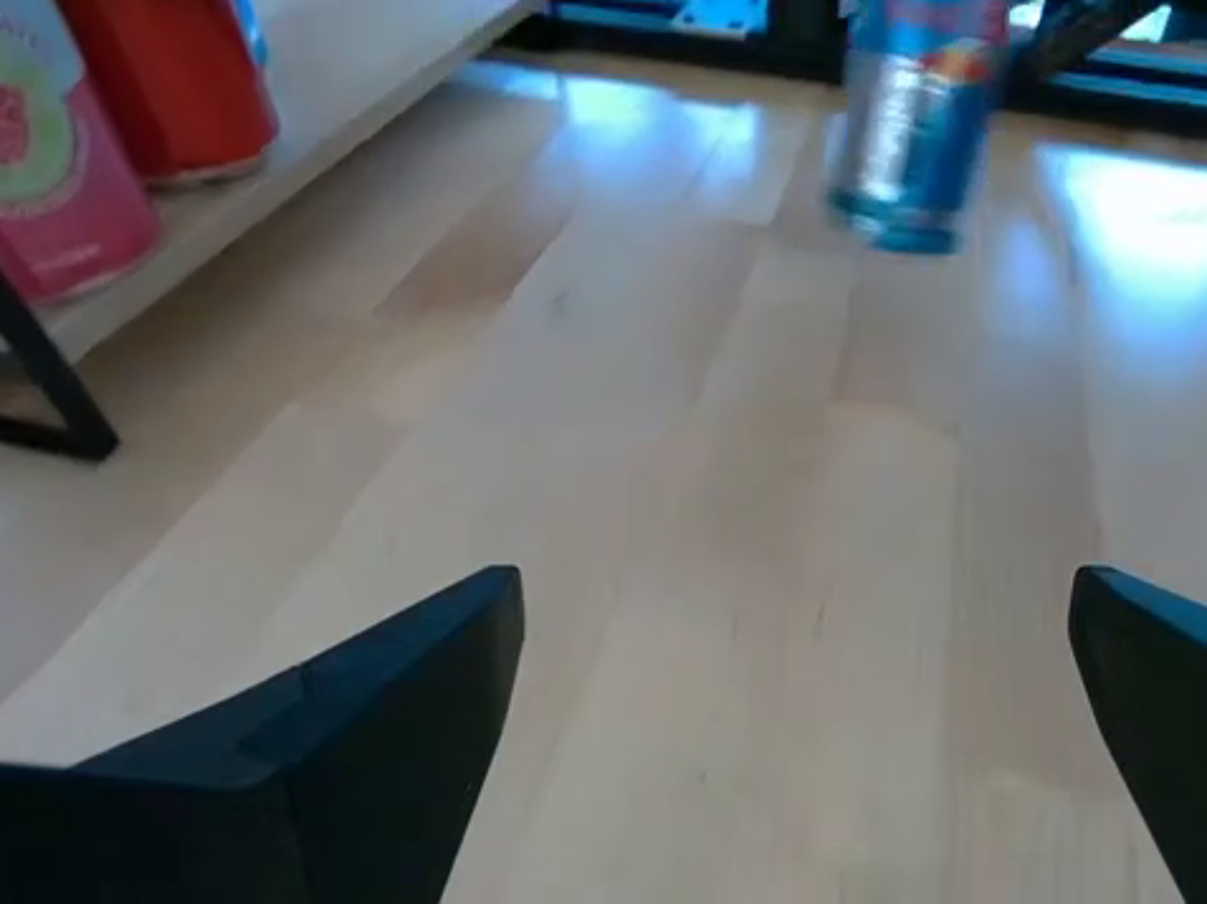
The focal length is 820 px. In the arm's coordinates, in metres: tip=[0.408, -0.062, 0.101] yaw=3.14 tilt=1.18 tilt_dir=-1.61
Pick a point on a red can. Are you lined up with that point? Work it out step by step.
Red can: at (163, 41)
Where the gripper would land, going straight down: (724, 898)
Gap right in the picture ≈ -0.188 m
Gap up in the picture ≈ 0.217 m
Picture right, in the arm's axes = (cos(yaw), sin(yaw)) = (cos(3.14), sin(3.14)) = (-1.000, 0.002)
Picture up, in the arm's axes = (-sin(yaw), cos(yaw)) = (-0.002, -1.000)
Move = gap right × picture right + gap up × picture up = -0.188 × (-1.000, 0.002) + 0.217 × (-0.002, -1.000) = (0.188, -0.217) m
Goal = tip + move = (0.408, -0.062) + (0.188, -0.217) = (0.596, -0.279) m
Distance to move = √(0.188² + (-0.217)²) = 0.287 m
Lined up (within 0.02 m)? 0.287 ≥ 0.02, so no
